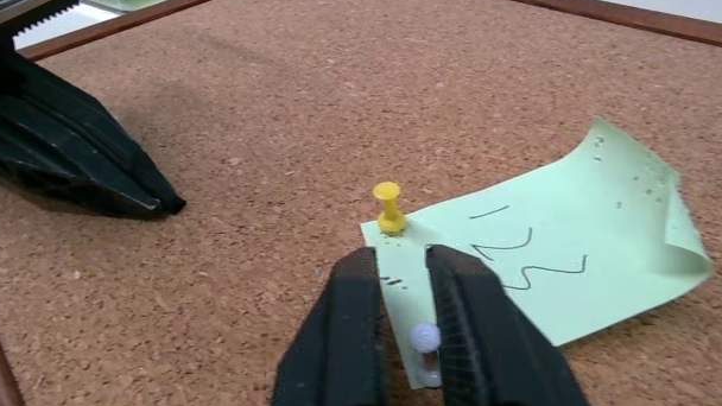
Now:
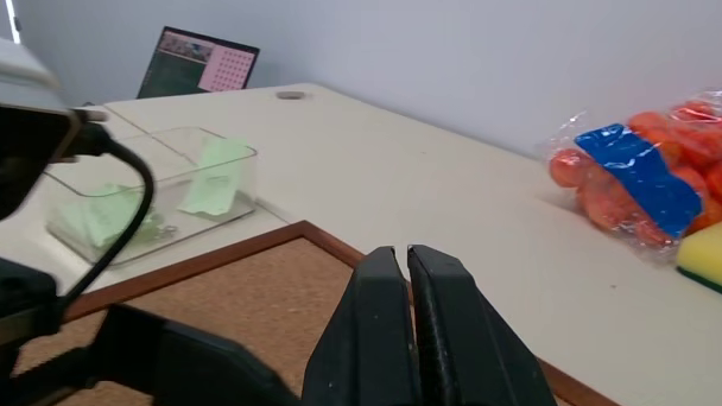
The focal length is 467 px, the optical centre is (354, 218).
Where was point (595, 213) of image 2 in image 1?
out of view
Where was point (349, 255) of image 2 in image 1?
out of view
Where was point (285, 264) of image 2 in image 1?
out of view
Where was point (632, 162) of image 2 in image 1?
out of view
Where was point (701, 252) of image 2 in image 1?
out of view
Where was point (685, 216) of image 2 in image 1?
out of view
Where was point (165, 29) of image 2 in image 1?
out of view
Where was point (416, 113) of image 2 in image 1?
out of view
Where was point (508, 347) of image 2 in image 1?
on the gripper
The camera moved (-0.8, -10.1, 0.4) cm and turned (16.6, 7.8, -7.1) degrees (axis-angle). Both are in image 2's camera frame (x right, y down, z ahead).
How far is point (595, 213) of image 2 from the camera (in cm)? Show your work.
In image 1: out of view, so can't triangulate
Depth by eye ≈ 44.2 cm
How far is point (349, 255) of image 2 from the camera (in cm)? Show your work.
In image 1: out of view, so can't triangulate
Depth by eye ≈ 33.4 cm
